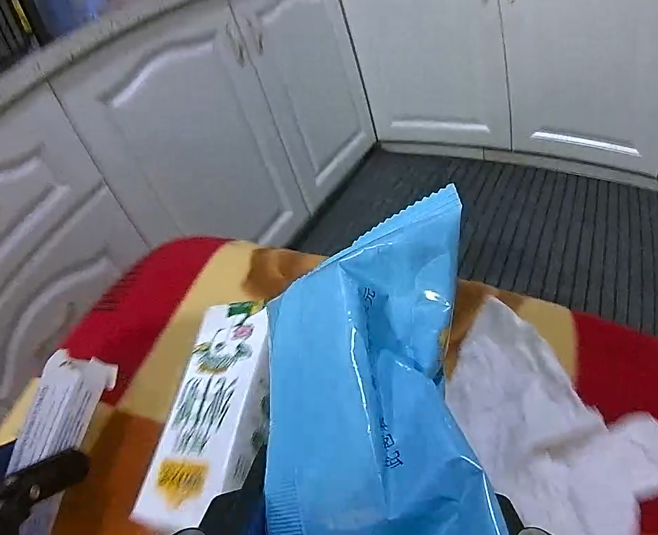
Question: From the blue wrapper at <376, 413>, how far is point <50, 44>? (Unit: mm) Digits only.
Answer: 715

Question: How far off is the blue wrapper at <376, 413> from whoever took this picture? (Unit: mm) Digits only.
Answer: 83

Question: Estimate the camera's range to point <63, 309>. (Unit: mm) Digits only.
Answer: 611

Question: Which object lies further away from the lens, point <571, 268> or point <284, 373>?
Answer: point <571, 268>

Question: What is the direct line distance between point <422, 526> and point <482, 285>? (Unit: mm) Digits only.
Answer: 181

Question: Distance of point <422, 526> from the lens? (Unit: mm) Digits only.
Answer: 70

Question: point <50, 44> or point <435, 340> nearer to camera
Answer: point <435, 340>

